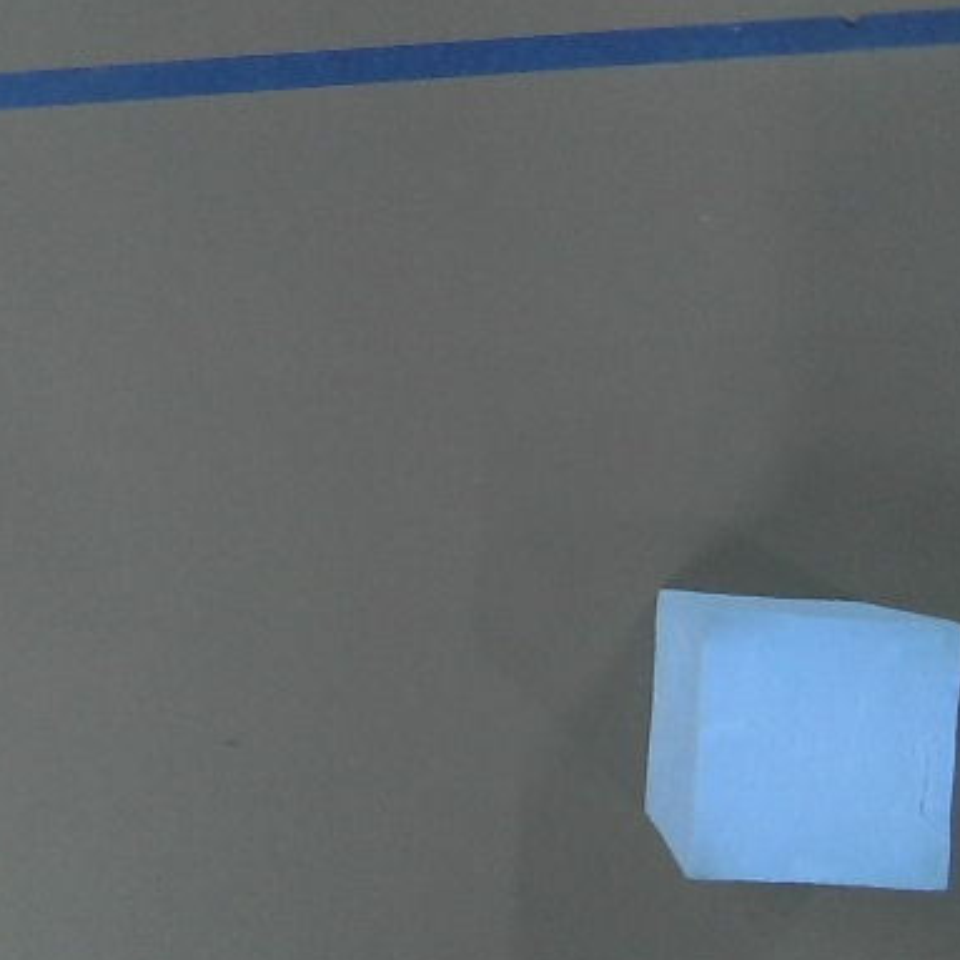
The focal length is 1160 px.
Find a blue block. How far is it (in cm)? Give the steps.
Position in the image: (800, 735)
Edges: (793, 880), (812, 600)
Apparent size = sqrt((812 - 793)^2 + (880 - 600)^2) = 281 px
Actual size: about 6.3 cm
Distance = focal length * actual size / apparent size = 1160 * 6.3 / 281 = 26.0 cm
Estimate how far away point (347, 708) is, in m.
0.328
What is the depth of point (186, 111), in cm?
32.4
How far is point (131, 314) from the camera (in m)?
0.325
